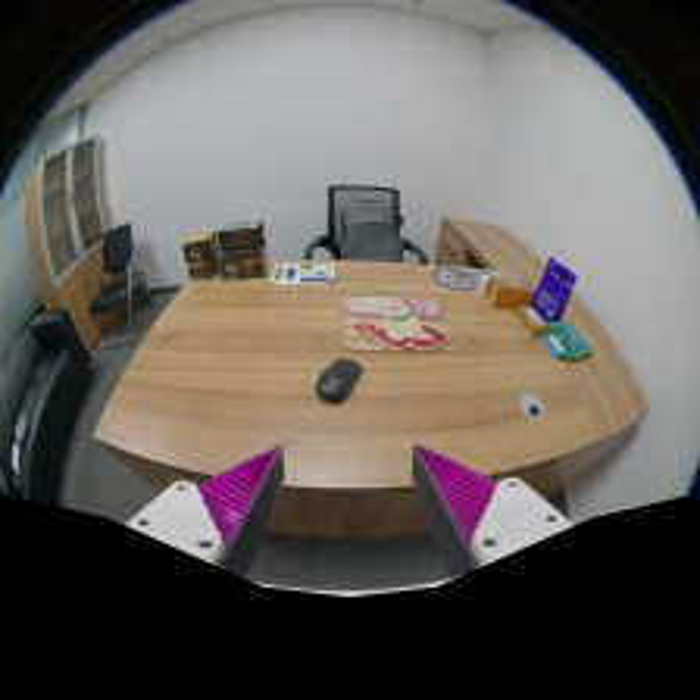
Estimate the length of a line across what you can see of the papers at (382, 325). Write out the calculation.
Real size: about 25.4 cm
Endpoints: (345, 325), (445, 325)
Size in pixels = 445 - 345 = 100 px
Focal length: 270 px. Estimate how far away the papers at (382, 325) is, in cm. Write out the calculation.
Depth = focal length * real size / size in pixels = 270 * 25.4 / 100 = 68.6 cm
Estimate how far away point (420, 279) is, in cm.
83.8
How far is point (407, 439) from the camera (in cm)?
43.9
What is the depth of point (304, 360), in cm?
56.1
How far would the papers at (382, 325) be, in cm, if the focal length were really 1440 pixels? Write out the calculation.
Depth = focal length * real size / size in pixels = 1440 * 25.4 / 100 = 365.8 cm
